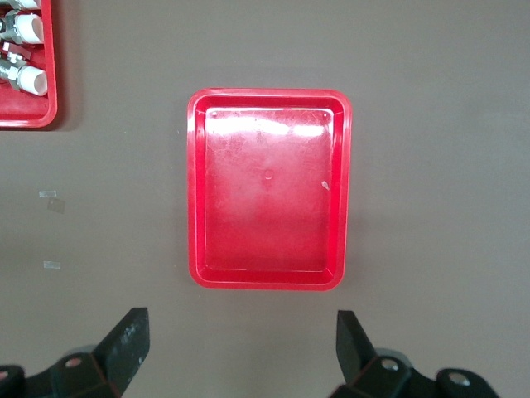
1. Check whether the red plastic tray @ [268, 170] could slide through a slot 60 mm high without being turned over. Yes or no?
Yes.
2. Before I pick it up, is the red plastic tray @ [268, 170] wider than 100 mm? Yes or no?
Yes.
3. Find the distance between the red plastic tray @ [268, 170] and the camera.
551 mm.
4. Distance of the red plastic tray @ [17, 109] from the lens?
544 mm.
